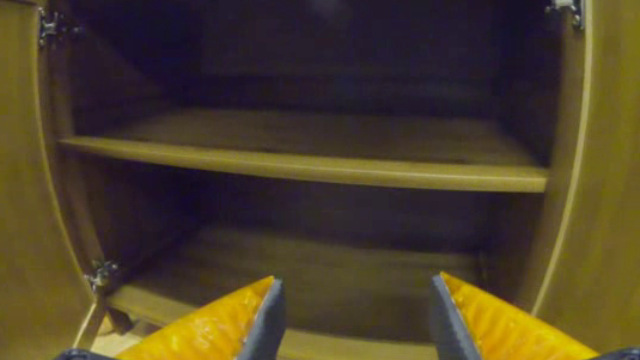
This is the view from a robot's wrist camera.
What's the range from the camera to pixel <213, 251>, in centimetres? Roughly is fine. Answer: Estimated at 64 centimetres.
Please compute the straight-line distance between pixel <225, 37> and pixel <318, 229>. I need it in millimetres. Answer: Around 394 millimetres.
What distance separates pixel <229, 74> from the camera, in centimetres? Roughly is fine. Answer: 57 centimetres from the camera.
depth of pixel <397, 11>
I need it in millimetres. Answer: 474 millimetres from the camera.
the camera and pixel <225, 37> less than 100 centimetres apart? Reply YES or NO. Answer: YES
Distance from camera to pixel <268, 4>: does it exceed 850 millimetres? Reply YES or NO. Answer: NO
